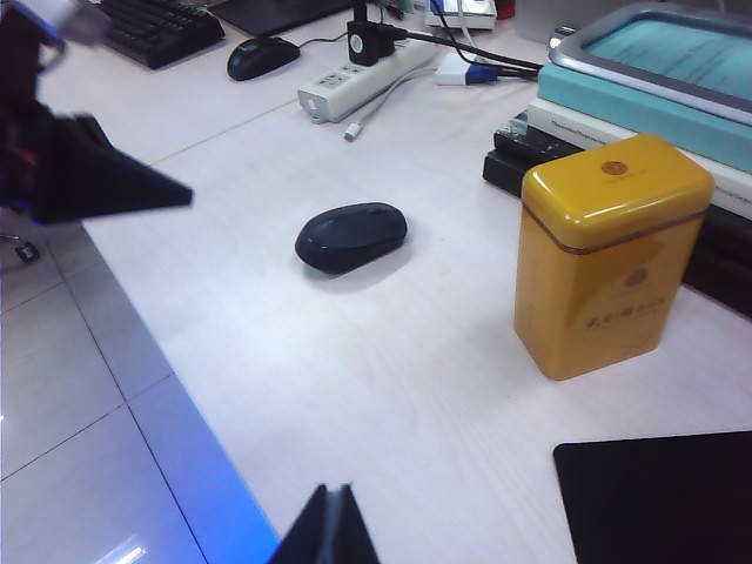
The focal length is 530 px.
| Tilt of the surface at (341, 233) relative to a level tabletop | 16° |
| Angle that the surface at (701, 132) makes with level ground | 84° |
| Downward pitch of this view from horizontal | 44° |
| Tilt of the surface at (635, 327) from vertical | 0° |
